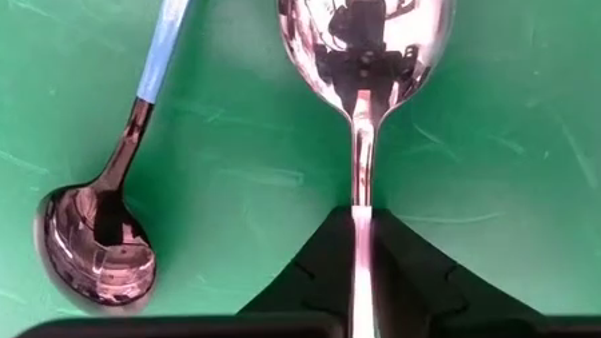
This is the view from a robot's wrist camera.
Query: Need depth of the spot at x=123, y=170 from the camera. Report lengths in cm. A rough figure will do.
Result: I'd say 10 cm.
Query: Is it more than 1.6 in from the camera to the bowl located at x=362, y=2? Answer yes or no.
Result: Yes.
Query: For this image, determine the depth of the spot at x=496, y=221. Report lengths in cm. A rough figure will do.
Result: Roughly 10 cm.
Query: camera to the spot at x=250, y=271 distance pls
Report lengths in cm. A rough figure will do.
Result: 11 cm from the camera.
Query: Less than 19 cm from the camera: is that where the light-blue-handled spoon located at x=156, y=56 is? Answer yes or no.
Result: Yes.
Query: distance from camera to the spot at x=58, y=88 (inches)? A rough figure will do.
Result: Its depth is about 4 in.
